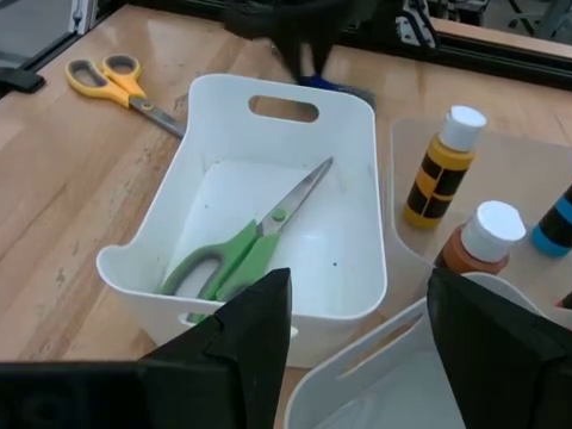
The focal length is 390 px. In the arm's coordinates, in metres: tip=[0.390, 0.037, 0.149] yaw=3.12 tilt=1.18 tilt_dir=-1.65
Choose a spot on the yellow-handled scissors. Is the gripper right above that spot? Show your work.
Yellow-handled scissors: at (109, 84)
Spot straight below the gripper: (325, 386)
Gap right in the picture ~ -0.214 m
Gap up in the picture ~ 0.305 m
Picture right, in the arm's axes = (cos(yaw), sin(yaw)) = (cos(3.12), sin(3.12)) = (-1.000, 0.022)
Picture up, in the arm's axes = (-sin(yaw), cos(yaw)) = (-0.022, -1.000)
Move = gap right * picture right + gap up * picture up = -0.214 * (-1.000, 0.022) + 0.305 * (-0.022, -1.000) = (0.207, -0.310) m
Target = tip + move = (0.390, 0.037) + (0.207, -0.310) = (0.597, -0.273) m
Distance to move = sqrt(0.207**2 + (-0.310)**2) = 0.373 m
Lined up (within 0.02 m)? 0.373 >= 0.02, so no
